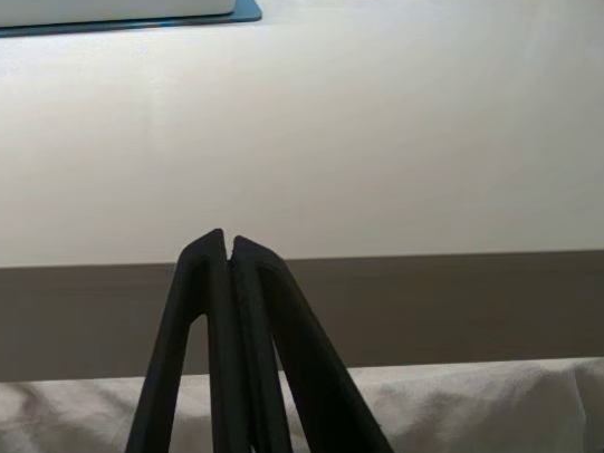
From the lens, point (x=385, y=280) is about 41.0 cm away.
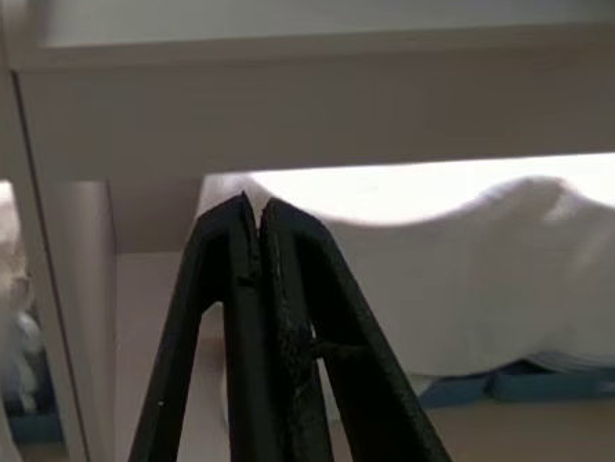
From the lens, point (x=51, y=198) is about 58.1 cm away.
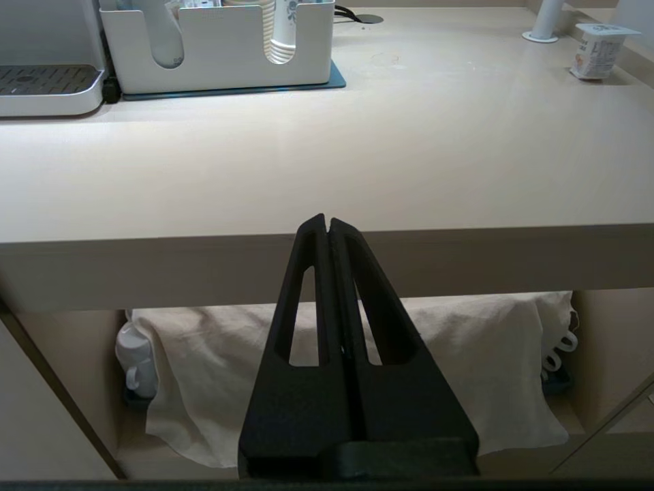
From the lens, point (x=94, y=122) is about 50.6 cm away.
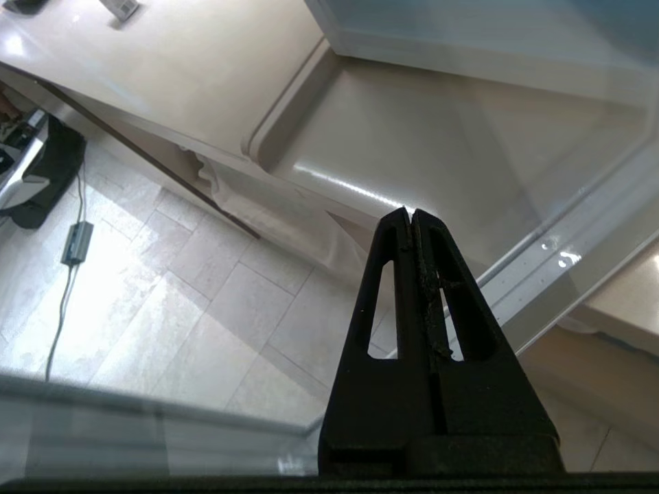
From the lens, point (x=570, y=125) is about 34.4 cm away.
